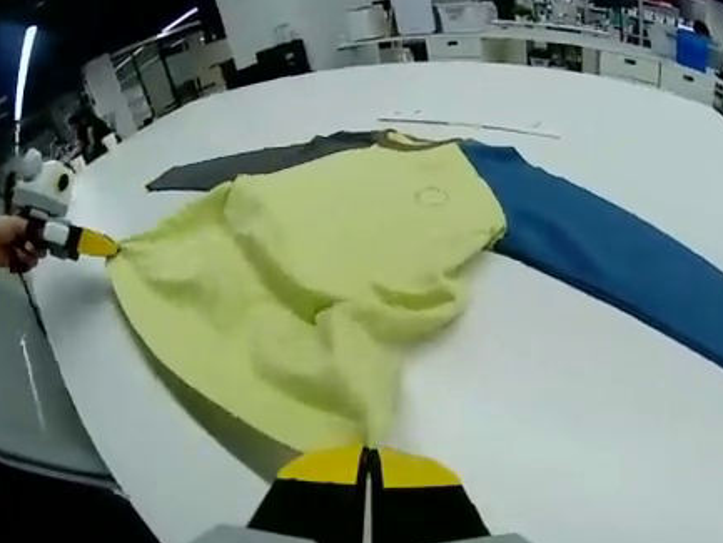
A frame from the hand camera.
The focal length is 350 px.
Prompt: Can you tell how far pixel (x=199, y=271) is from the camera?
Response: 26.9cm, roughly.

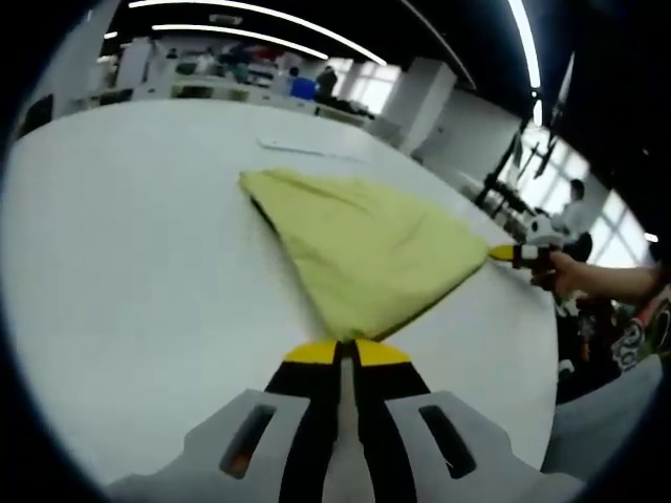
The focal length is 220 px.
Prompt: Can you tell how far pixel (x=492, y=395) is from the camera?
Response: 11.8cm, roughly.

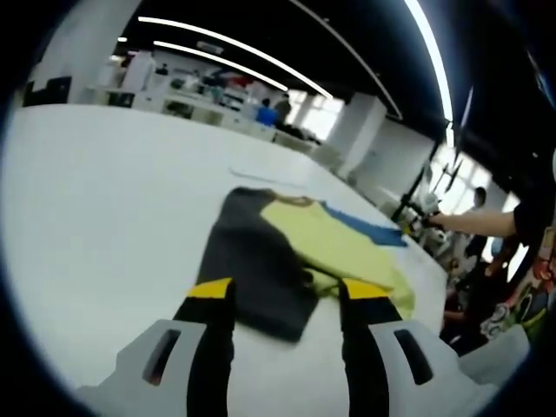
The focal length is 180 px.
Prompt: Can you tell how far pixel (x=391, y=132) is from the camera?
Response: 415.4cm, roughly.

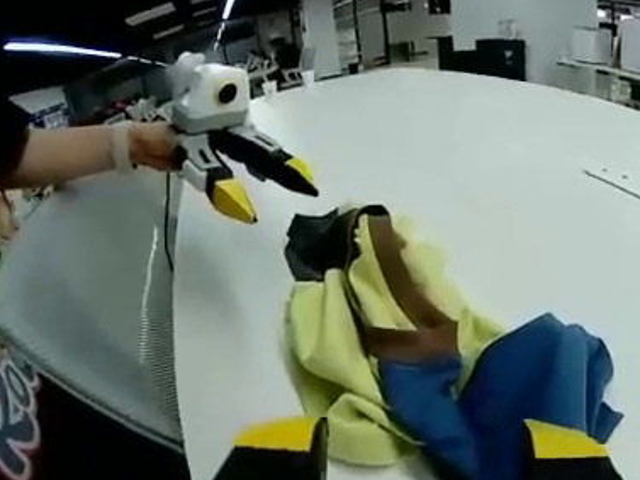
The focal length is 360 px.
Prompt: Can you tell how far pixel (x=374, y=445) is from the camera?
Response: 17.5cm, roughly.

